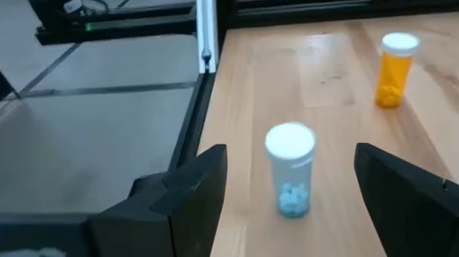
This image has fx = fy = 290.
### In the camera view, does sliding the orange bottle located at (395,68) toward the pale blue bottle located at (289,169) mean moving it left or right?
Left

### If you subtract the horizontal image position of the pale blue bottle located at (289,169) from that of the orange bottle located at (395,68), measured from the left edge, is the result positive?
Yes

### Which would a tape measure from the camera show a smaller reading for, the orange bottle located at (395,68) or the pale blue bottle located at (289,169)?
The pale blue bottle

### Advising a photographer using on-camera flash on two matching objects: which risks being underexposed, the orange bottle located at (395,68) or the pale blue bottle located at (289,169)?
The orange bottle

